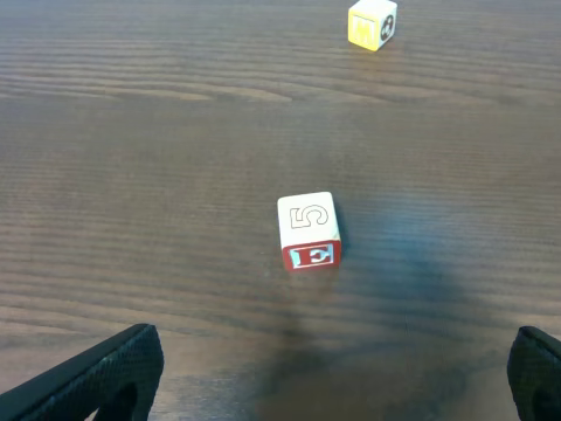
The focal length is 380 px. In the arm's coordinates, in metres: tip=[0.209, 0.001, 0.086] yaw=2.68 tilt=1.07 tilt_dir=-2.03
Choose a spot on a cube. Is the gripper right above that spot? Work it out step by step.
Cube: at (369, 21)
Going straight down, the gripper lands at: (328, 405)
Offset right in the image ≈ 0.030 m
Offset up in the image ≈ 0.279 m
Image right, in the arm's axes = (cos(yaw), sin(yaw)) = (cos(2.68), sin(2.68)) = (-0.895, 0.445)
Image up, in the arm's axes = (-sin(yaw), cos(yaw)) = (-0.445, -0.895)
Move = offset right · image right + offset up · image up = 0.030 · (-0.895, 0.445) + 0.279 · (-0.445, -0.895) = (-0.151, -0.236) m
Goal = tip + move = (0.209, 0.001) + (-0.151, -0.236) = (0.058, -0.235) m
Distance to move = √((-0.151)² + (-0.236)²) = 0.280 m
Lined up (within 0.02 m)? 0.280 ≥ 0.02, so no
